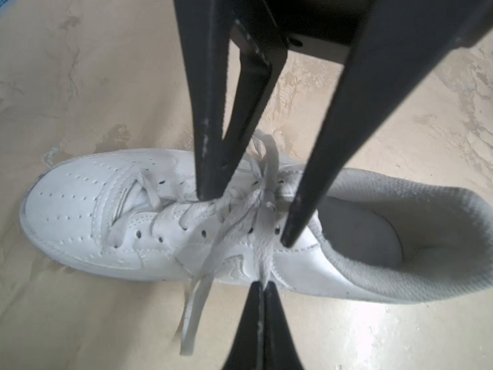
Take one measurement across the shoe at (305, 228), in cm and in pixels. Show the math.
Physical size ≈ 24.5 cm
Opposite edges: (67, 264), (484, 201)
Apparent size = sqrt((484 - 67)^2 + (264 - 201)^2) = 422 px
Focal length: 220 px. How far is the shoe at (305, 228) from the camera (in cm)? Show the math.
Depth = focal length * physical size / apparent size = 220 * 24.5 / 422 = 12.8 cm
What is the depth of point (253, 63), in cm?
10.5
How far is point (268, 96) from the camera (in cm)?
11.0
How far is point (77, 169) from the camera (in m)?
0.151
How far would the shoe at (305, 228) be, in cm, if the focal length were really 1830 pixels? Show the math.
Depth = focal length * physical size / apparent size = 1830 * 24.5 / 422 = 106.2 cm
